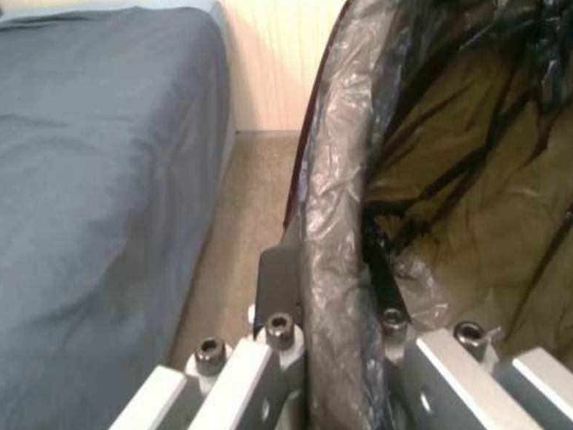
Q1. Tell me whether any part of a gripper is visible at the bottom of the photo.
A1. Yes, parts of a gripper are visible at the bottom.

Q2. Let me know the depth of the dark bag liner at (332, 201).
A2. About 10.3 centimetres.

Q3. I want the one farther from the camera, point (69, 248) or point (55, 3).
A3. Point (55, 3).

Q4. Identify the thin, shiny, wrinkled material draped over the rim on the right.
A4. It is a plastic bag lining a bin.

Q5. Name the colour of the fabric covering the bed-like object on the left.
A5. Dark blue-grey

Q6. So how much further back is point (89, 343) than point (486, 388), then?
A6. About 28.4 centimetres.

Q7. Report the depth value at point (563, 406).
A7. About 7.0 centimetres.

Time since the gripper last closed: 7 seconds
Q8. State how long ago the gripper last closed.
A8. 7 seconds

